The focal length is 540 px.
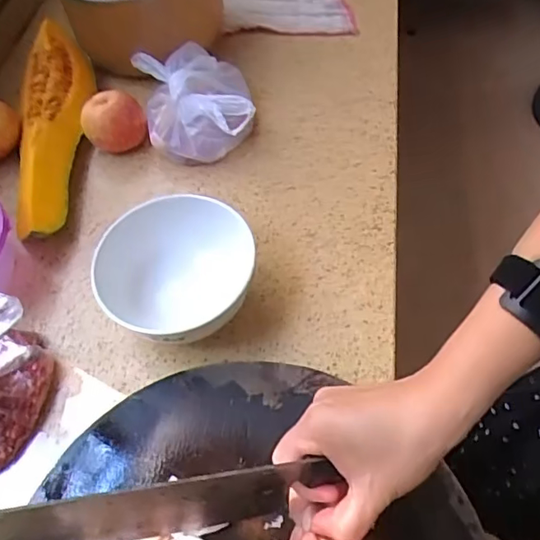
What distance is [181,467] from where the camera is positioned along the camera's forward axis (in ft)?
1.468

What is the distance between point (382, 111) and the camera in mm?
731

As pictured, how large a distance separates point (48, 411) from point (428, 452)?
37.7cm

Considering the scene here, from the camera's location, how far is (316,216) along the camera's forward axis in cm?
63.7

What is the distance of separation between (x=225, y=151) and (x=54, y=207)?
0.701 feet

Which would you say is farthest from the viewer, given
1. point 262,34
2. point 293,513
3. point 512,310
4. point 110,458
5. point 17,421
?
point 262,34

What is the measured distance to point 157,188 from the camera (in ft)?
2.250

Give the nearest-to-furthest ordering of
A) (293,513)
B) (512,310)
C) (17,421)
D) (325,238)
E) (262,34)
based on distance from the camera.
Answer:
(512,310)
(293,513)
(17,421)
(325,238)
(262,34)

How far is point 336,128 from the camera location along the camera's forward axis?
72.2cm

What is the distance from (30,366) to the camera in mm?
526

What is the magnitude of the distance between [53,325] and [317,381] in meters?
0.292

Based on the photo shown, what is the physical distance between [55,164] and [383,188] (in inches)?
15.30

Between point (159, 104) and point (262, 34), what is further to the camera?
point (262, 34)

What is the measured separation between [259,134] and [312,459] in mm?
484

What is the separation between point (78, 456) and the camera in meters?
0.464

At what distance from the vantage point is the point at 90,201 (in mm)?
684

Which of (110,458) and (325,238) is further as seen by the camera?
(325,238)

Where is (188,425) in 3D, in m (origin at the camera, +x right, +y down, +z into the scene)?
(-0.070, 0.135, 0.469)

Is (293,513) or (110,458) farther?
(110,458)

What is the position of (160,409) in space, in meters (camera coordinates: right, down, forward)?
(-0.097, 0.124, 0.482)

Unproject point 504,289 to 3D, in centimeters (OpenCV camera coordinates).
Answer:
(13.6, 1.1, 31.4)

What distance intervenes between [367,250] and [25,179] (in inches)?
16.10

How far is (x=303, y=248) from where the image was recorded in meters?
0.616
